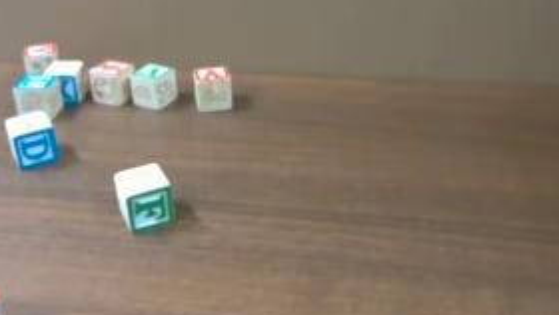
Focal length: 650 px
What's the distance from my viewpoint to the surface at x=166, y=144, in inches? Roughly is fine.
21 inches
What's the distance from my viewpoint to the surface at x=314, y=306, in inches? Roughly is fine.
14 inches
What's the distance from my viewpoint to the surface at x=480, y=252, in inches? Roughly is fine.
16 inches
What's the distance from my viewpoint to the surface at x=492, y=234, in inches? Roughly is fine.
16 inches
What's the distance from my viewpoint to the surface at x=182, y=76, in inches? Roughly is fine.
25 inches
